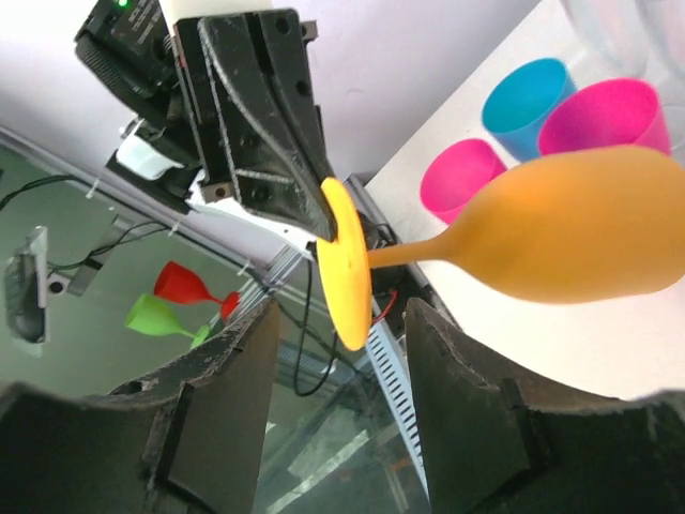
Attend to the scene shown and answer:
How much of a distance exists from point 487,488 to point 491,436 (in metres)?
0.014

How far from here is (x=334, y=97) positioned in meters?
0.769

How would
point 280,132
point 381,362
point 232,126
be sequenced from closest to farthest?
1. point 280,132
2. point 232,126
3. point 381,362

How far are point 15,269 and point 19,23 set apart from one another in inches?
13.58

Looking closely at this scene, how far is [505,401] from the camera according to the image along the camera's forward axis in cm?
6.3

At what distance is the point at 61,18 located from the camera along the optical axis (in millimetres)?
559

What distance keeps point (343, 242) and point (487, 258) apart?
6.1 cm

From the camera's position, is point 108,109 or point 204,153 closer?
point 204,153

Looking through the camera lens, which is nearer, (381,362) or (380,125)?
(381,362)

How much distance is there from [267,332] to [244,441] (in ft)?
0.107

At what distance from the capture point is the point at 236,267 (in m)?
0.897

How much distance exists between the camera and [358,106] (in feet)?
2.593

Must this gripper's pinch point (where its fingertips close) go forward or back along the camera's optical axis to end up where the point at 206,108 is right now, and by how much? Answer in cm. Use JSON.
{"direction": "forward", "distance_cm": 6.7}

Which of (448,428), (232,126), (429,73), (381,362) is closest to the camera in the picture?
(448,428)

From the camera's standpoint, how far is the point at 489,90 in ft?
2.242

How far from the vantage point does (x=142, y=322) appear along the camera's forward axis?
90.3 centimetres

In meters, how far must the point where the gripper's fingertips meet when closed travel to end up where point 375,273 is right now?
0.439

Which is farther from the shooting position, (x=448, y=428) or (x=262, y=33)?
(x=262, y=33)

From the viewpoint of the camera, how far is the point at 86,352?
877 millimetres

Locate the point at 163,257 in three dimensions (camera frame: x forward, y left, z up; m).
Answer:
(0.854, 0.375, -0.001)

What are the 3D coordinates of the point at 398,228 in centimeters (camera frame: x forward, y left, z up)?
(68.1, -8.6, 4.6)

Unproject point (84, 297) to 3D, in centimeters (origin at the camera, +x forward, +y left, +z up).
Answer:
(82.9, 52.4, -8.1)

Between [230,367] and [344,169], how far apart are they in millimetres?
800

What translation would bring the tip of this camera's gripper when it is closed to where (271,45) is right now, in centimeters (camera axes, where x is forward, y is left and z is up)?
(5.3, 3.5, 12.0)

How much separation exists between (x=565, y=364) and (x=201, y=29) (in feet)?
1.351

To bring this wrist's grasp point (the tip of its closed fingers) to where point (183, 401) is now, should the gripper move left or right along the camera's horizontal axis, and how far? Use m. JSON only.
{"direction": "left", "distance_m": 0.023}

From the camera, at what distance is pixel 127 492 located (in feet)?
0.166
